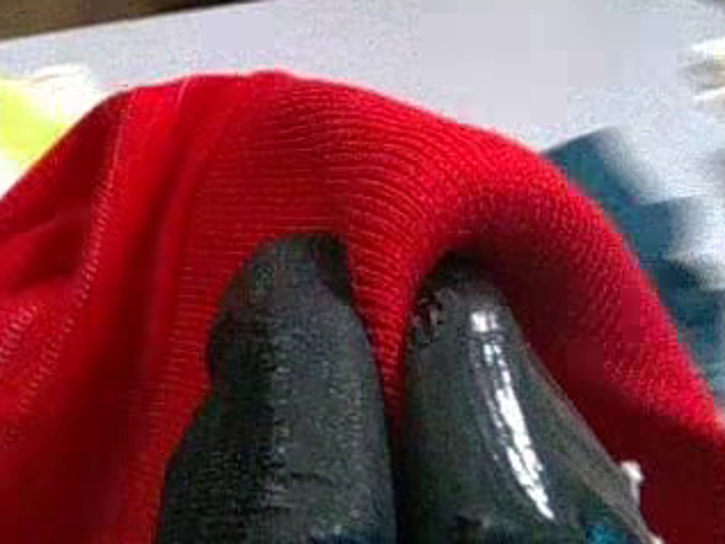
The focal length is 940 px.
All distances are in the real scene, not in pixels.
Straight-line distance, the point at <371, 252> to the point at <293, 332>?
1.2 centimeters
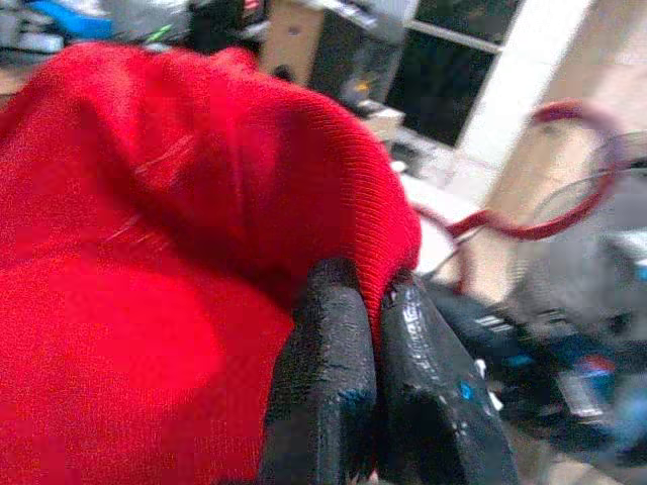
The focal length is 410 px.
Straight-line distance, the point at <356, 296> to the point at <332, 341>?
1.1 centimeters
